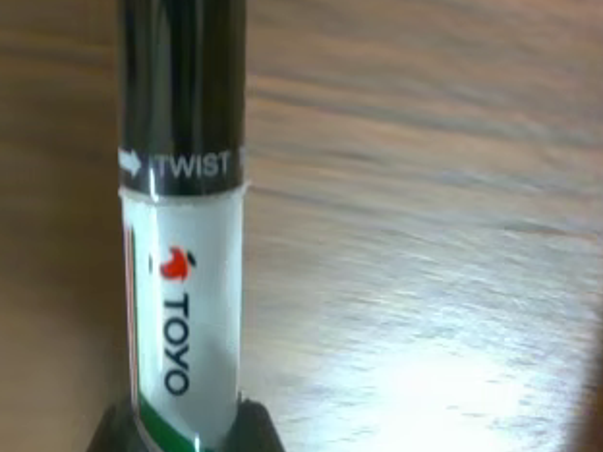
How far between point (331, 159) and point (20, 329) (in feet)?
0.194

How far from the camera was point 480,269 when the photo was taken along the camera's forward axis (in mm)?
109

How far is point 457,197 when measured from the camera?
0.103 metres

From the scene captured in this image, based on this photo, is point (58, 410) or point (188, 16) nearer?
point (188, 16)

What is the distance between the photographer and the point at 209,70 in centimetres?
6.7

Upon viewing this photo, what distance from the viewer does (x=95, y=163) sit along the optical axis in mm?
91

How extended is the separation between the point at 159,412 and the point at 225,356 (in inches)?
0.42

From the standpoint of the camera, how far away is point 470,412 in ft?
0.394

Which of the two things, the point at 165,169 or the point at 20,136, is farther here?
the point at 20,136

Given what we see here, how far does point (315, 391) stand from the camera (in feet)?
0.374

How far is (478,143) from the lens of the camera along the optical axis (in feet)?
0.328

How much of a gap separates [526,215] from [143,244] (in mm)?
64

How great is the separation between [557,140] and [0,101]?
0.274 feet

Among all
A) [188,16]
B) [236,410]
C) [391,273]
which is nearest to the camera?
[188,16]

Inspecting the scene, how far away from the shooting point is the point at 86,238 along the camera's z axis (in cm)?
9.6

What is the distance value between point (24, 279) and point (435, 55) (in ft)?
0.238

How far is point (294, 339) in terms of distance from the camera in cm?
10.9

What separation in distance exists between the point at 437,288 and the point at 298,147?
3.4cm

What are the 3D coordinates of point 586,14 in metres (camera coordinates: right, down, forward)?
(0.039, -0.030, 0.095)

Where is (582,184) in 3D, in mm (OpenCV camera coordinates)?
(42, -7, 105)

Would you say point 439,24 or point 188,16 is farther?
point 439,24

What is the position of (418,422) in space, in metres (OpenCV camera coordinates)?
(0.020, 0.035, 0.119)

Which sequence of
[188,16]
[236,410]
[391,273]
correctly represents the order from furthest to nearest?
[391,273]
[236,410]
[188,16]
